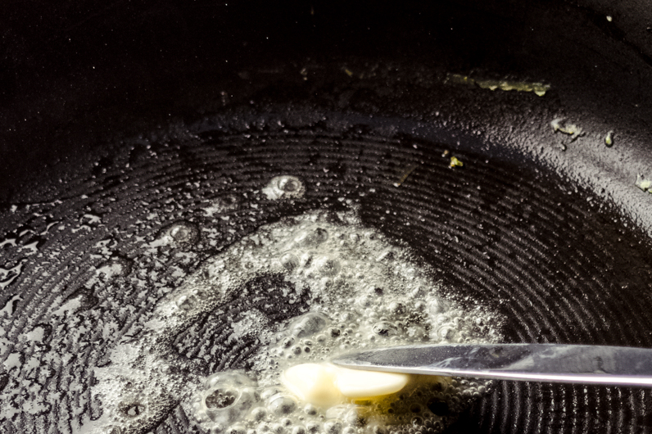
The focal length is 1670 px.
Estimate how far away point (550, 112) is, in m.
0.506
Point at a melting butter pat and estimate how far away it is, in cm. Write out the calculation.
Position in the image: (339, 385)
Opposite edges: (282, 382), (405, 386)
Size in the image = √((405 - 282)² + (386 - 382)²) = 123 px
True size ≈ 3.1 cm
Depth = focal length · true size / size in the image = 1670 · 3.1 / 123 = 42.1 cm
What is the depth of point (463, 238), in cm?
47.2
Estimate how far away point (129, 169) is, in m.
0.490
